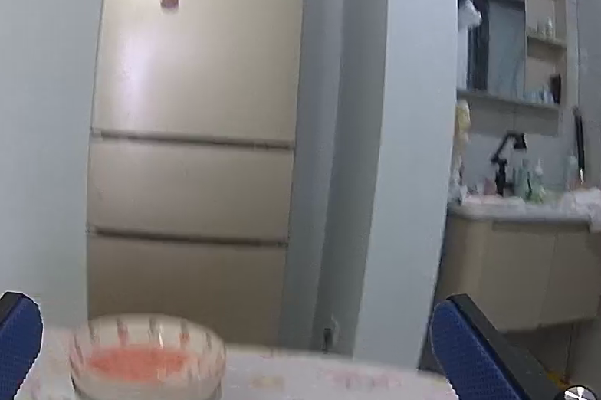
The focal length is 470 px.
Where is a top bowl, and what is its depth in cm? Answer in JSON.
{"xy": [133, 360], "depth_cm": 37.3}
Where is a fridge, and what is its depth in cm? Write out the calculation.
Location: (192, 139)
Edges: (95, 87), (296, 103)
Apparent size = sqrt((296 - 95)^2 + (103 - 87)^2) = 202 px
True size ≈ 50.0 cm
Depth = focal length * true size / apparent size = 470 * 50.0 / 202 = 116.3 cm
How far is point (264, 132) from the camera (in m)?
1.154
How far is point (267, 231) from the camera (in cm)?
116.9
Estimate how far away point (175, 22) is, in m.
1.125
